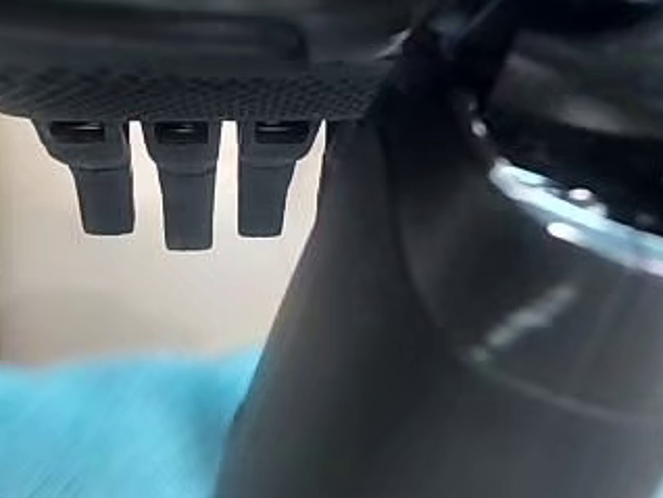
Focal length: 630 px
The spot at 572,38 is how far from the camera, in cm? 5.9 cm.
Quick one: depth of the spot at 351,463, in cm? 6.8 cm.
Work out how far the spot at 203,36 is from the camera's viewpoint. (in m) 0.058 m.
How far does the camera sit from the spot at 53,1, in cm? 5.2 cm.
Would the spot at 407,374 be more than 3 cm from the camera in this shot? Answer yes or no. Yes.
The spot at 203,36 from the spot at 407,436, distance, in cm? 4.3 cm.
